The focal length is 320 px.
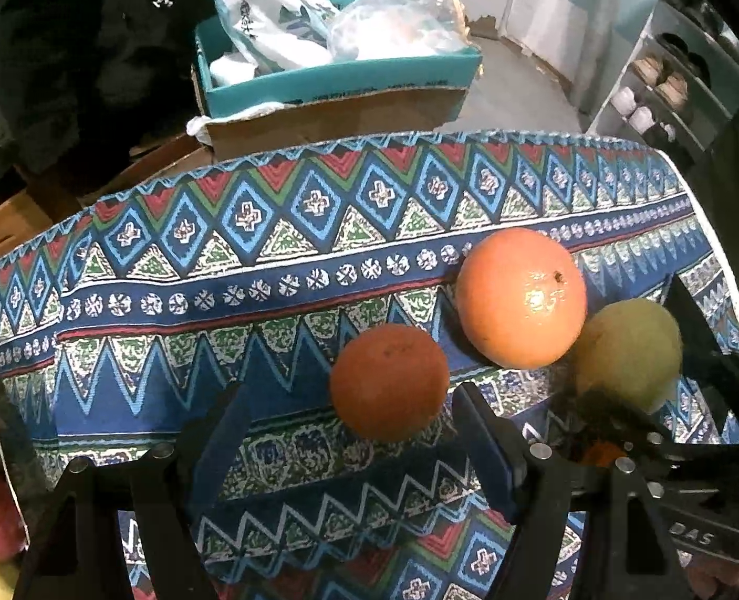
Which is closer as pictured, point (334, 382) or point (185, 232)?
point (334, 382)

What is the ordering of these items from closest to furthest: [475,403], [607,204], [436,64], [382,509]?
1. [475,403]
2. [382,509]
3. [607,204]
4. [436,64]

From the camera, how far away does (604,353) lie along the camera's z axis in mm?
127

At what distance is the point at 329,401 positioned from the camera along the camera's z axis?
0.138m

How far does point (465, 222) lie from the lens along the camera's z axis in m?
0.179

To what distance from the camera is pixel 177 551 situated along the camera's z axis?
0.039 meters

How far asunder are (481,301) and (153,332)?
0.478 ft

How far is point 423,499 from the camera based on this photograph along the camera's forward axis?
12.7cm

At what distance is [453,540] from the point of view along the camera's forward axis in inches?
4.70

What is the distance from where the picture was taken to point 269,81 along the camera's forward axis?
0.835ft

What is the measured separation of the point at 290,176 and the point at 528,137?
0.581ft

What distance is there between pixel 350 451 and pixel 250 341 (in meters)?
0.067

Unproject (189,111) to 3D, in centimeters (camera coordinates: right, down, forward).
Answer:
(-34.6, -37.2, 48.0)

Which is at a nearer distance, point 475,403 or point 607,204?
point 475,403

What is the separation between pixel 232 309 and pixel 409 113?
359 mm

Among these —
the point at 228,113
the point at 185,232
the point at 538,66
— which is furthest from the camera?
the point at 538,66

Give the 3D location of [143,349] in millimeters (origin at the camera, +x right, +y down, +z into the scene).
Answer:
(-101, 23, 118)

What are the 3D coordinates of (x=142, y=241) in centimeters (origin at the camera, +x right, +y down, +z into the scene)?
(-11.8, -3.1, 13.6)

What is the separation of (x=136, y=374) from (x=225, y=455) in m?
0.070

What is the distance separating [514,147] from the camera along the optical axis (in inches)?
7.62

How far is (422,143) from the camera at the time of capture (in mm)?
180

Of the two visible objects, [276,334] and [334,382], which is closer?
[334,382]

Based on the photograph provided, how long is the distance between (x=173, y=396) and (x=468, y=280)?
0.456ft
